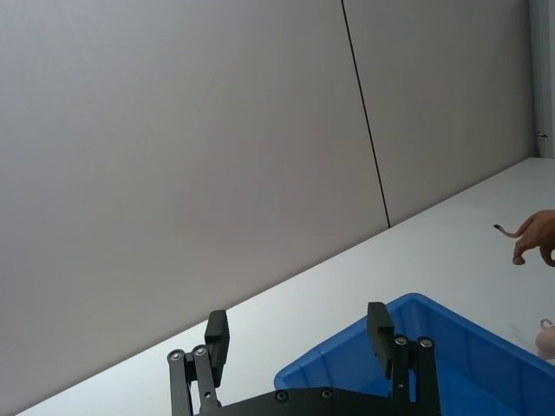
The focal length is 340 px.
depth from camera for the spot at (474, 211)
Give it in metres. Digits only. 0.63
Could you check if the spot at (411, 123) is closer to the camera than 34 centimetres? nope
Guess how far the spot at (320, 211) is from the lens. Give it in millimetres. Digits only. 609
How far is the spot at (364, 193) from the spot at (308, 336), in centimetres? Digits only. 30
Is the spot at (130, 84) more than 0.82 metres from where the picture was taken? nope
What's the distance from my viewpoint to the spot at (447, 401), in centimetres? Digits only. 31
